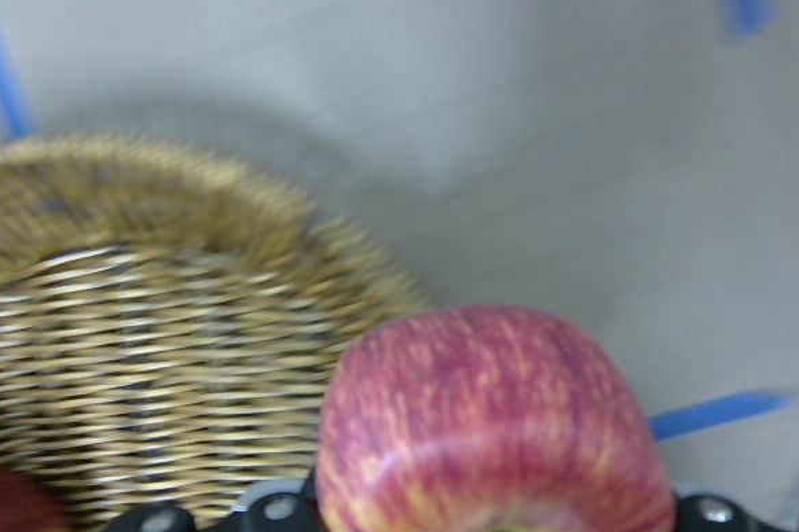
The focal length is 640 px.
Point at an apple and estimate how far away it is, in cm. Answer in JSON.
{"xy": [486, 440], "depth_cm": 10.0}
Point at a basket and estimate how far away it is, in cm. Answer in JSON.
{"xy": [162, 305], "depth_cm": 19.8}
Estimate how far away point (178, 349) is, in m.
0.204
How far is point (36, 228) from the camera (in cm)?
18.8
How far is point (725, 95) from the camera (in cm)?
18.6
